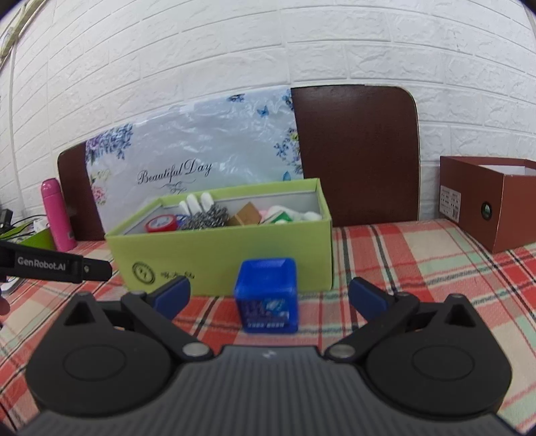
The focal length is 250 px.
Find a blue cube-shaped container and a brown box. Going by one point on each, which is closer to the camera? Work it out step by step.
Blue cube-shaped container: at (267, 283), depth ~ 20.9 cm
Brown box: at (475, 205), depth ~ 27.4 cm
Depths: 20.9 < 27.4
Closer: blue cube-shaped container
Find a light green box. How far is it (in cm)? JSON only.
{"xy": [209, 256], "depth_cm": 26.1}
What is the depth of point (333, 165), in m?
0.399
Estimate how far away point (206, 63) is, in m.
0.390
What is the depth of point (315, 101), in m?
0.370
